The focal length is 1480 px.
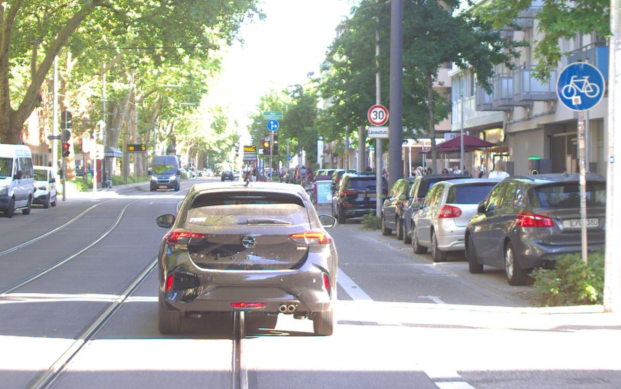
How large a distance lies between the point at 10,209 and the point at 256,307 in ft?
124

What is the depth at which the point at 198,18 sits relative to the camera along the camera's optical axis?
66579 mm

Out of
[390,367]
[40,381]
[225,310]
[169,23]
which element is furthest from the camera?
[169,23]

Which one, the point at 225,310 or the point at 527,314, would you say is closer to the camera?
the point at 225,310

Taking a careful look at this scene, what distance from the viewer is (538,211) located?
20.8 m

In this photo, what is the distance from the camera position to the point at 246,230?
13238mm

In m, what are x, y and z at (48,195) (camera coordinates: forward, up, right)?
(56.45, -0.04, -10.04)

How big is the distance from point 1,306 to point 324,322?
5053 millimetres

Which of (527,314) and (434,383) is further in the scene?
(527,314)

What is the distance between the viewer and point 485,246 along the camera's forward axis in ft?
77.6

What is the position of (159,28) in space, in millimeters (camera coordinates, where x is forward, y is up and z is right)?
(76333, 8547, -7803)

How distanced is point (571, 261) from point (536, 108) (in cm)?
3598

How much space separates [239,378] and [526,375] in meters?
2.23

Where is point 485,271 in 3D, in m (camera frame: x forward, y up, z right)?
(23.86, -1.22, 2.82)

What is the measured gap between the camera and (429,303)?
18.1 metres

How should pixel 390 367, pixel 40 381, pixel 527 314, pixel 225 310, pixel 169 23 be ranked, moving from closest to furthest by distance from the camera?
pixel 40 381, pixel 390 367, pixel 225 310, pixel 527 314, pixel 169 23

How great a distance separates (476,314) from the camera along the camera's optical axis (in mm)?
16847

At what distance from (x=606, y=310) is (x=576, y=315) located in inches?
21.0

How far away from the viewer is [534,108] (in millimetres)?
54970

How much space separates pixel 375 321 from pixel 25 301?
456 centimetres

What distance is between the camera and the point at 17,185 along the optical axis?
51.4 m

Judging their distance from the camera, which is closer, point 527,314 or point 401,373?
point 401,373

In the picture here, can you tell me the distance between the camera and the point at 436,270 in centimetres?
2455
